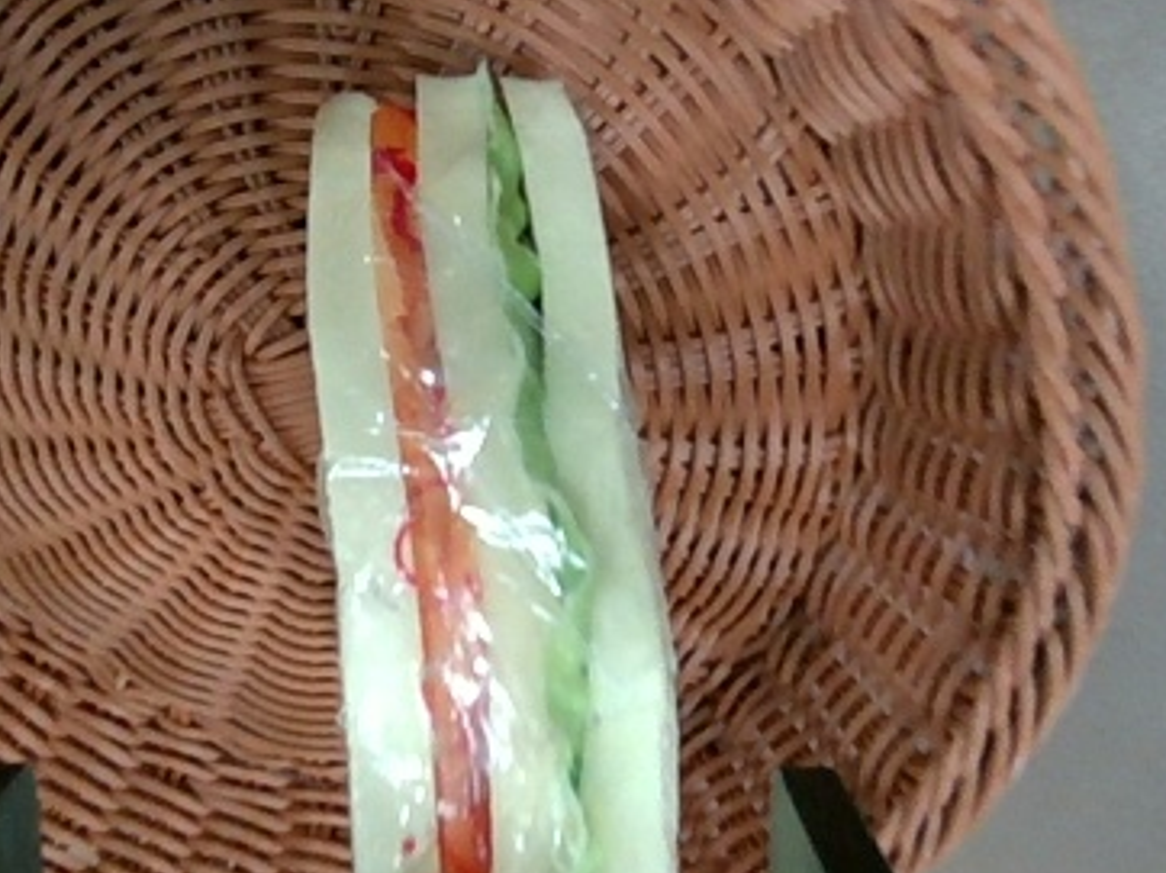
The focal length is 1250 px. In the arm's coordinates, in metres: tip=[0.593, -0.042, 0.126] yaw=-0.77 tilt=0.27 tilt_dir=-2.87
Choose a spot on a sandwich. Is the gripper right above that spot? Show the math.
Sandwich: pixel (484, 597)
Going straight down, the gripper lands at: (441, 696)
Gap right in the image ≈ 0.006 m
Gap up in the image ≈ 0.011 m
Image right, in the arm's axes = (cos(yaw), sin(yaw)) = (cos(-0.77), sin(-0.77)) = (0.718, -0.696)
Image up, in the arm's axes = (-sin(yaw), cos(yaw)) = (0.696, 0.718)
Move = gap right × image right + gap up × image up = 0.006 × (0.718, -0.696) + 0.011 × (0.696, 0.718) = (0.012, 0.004) m
Target = tip + move = (0.593, -0.042) + (0.012, 0.004) = (0.605, -0.038) m
Length of the move = √(0.012² + 0.004²) = 0.013 m
Lined up (within 0.02 m)? 0.013 < 0.02, so yes
